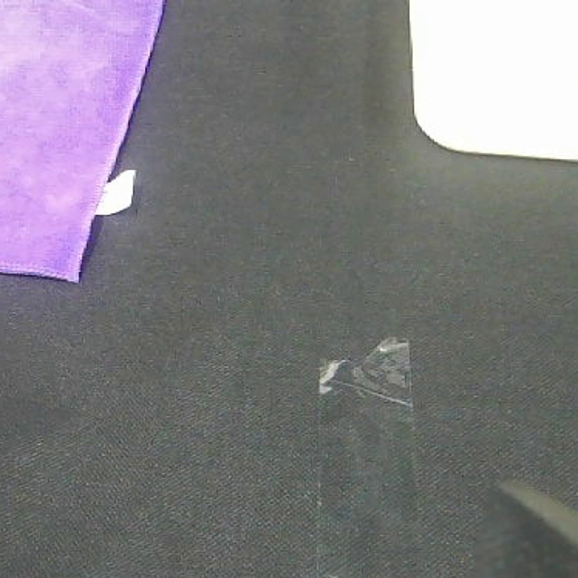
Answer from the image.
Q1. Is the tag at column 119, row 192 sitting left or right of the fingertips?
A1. left

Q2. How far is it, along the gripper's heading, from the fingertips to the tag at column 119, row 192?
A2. roughly 0.375 m

